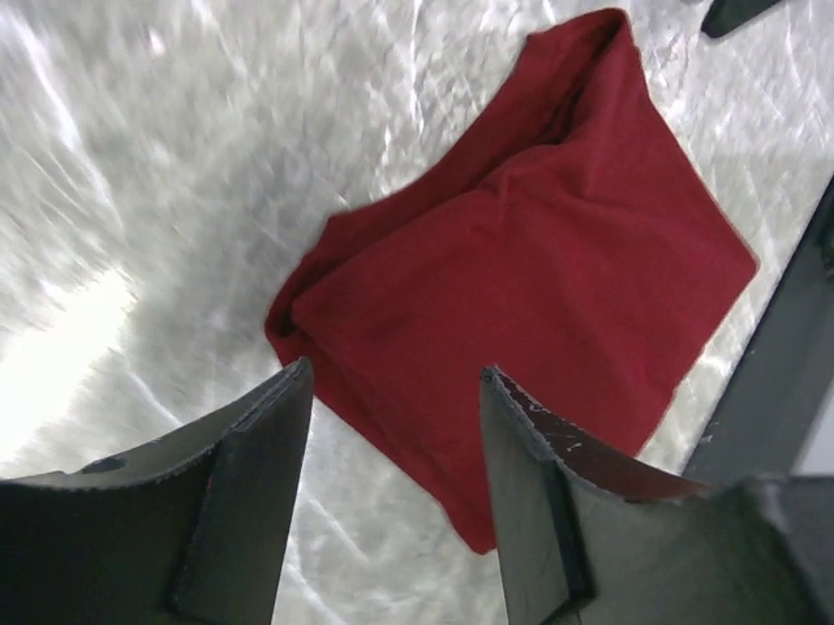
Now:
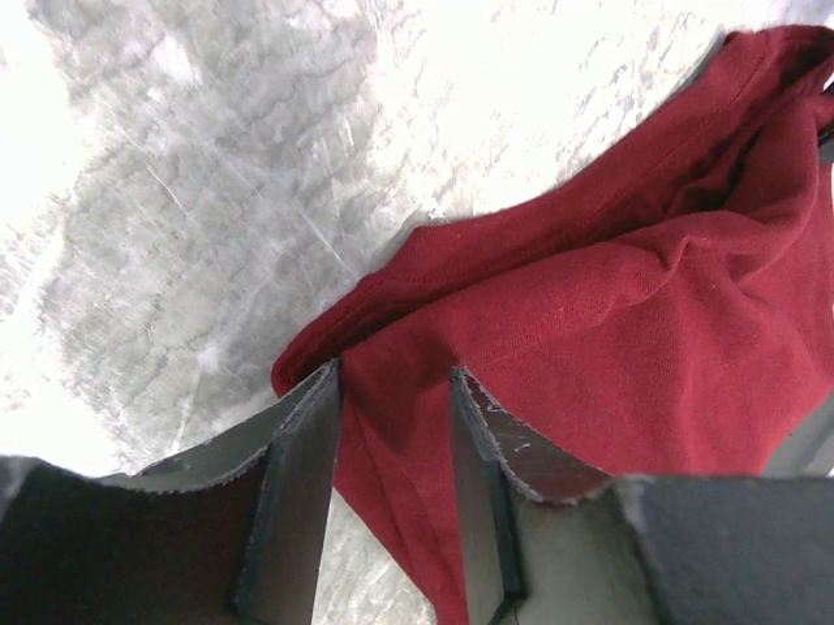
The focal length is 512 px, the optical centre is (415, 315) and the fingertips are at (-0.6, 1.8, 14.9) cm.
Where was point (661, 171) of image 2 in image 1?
[510, 138]
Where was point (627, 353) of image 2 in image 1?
[512, 266]
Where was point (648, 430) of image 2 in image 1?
[559, 324]
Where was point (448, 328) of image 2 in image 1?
[363, 270]
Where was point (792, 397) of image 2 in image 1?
[691, 273]
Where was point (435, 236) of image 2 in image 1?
[345, 220]
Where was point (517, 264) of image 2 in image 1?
[404, 223]
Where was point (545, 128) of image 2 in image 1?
[406, 133]
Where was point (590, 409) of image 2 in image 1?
[500, 313]
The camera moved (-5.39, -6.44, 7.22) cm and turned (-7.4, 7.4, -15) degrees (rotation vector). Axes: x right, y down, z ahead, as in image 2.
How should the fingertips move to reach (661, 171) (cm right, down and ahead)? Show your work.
In image 1: (510, 138)
Lens distortion: small
Without the rotation = (510, 138) rotated by (7.4, -7.4, 15) degrees = (499, 89)
Disparity in x = 499 − 661 = -162 px
Pixels from centre = 499 − 415 = 84 px
Depth = (focal length × move right − pixels from centre × move ahead) / disparity = (512 × (-5.39) − 84 × 7.22) / (-162) = (-2759.68 − 606.48) / (-162) = -3366.16 / (-162) = 20.8 cm
Right of the camera = (x − centre x) × depth / focal length = (661 − 415) × 20.8 / 512 = 10.0 cm
Down from the camera = (y − centre y) × depth / focal length = (171 − 315) × 20.8 / 512 = -5.9 cm
Offset = (right, down, depth) − fingertips = (10.0, -5.9, 20.8) − (-0.6, 1.8, 14.9) = (10.6, -7.7, 5.9) cm
Would closing now pinch that exact spot? no
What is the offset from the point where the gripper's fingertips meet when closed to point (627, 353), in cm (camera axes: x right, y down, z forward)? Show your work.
In image 1: (512, 266)
Lens distortion: small
Without the rotation = (512, 266) rotated by (7.4, -7.4, 15) degrees = (464, 219)
Disparity in x = 464 − 627 = -163 px
Pixels from centre = 464 − 415 = 49 px
Depth = (focal length × move right − pixels from centre × move ahead) / disparity = (512 × (-5.39) − 49 × 7.22) / (-163) = (-2759.68 − 353.78) / (-163) = -3113.46 / (-163) = 19.1 cm
Right of the camera = (x − centre x) × depth / focal length = (627 − 415) × 19.1 / 512 = 7.9 cm
Down from the camera = (y − centre y) × depth / focal length = (353 − 315) × 19.1 / 512 = 1.4 cm
Offset = (right, down, depth) − fingertips = (7.9, 1.4, 19.1) − (-0.6, 1.8, 14.9) = (8.5, -0.4, 4.2) cm
Would closing now pinch that exact spot? no
